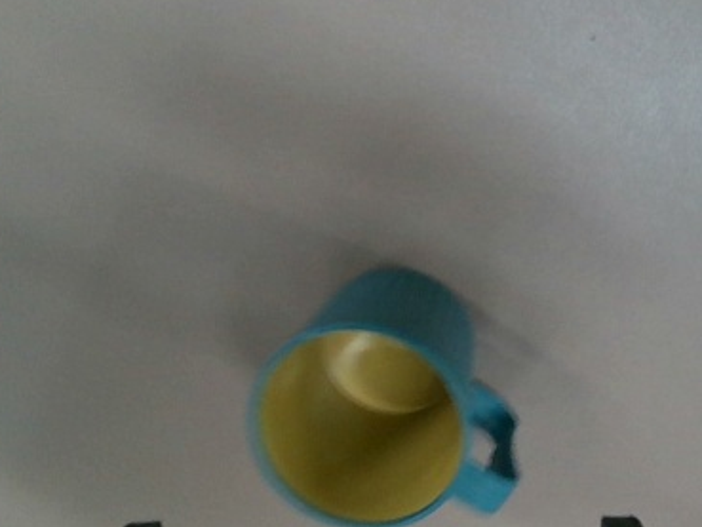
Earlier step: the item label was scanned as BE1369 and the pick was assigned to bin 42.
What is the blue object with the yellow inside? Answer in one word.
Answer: Mug
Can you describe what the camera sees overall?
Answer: A single blue mug with a yellow inside sits on a plain, pale greyish surface, with its open top facing the camera. Soft shadows fall across the surface, and small dark tips show at the bottom edge of the view. The picture is somewhat blurry.
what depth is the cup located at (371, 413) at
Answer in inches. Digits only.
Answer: 13.8
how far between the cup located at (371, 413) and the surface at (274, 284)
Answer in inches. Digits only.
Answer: 3.0
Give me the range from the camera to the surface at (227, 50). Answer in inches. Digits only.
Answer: 13.2
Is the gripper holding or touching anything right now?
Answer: No, the gripper does not appear to be holding or touching anything.
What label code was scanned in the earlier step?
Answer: The scanned label code was BE1369.
